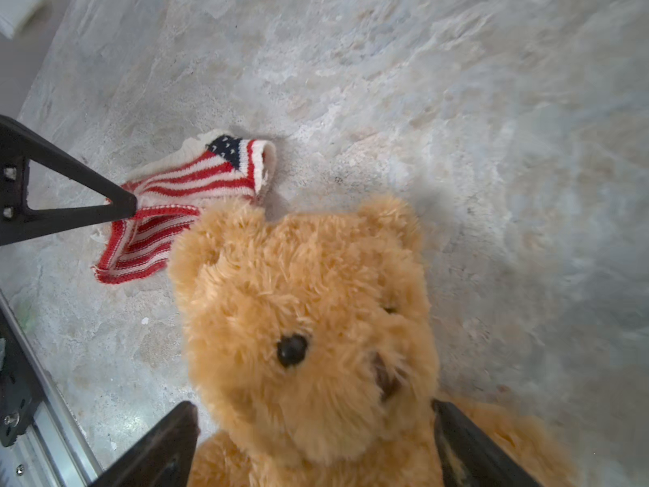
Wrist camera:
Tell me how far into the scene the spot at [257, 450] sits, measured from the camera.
3.8 inches
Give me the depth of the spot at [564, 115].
6.7 inches
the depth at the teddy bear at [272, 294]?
4.2 inches
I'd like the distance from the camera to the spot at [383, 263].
4.9 inches
